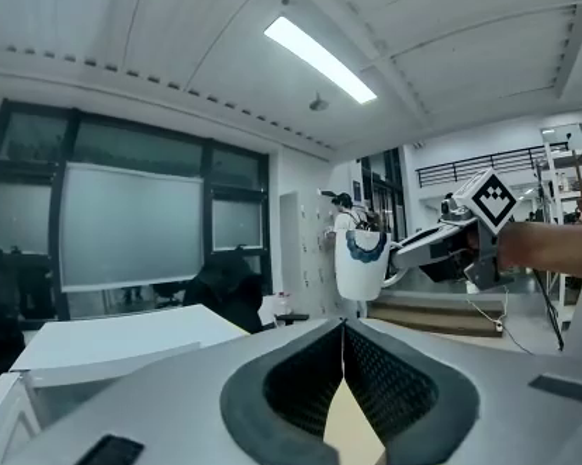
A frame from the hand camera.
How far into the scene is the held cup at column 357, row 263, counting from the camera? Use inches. The camera is 11.0 in from the held cup at column 357, row 263.
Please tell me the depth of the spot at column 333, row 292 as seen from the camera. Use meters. Looks like 3.212 m.
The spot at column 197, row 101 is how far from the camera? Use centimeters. That's 237.7 cm.
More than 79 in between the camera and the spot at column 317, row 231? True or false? True
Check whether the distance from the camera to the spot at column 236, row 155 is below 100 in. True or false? False
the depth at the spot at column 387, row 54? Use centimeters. That's 141.7 cm.
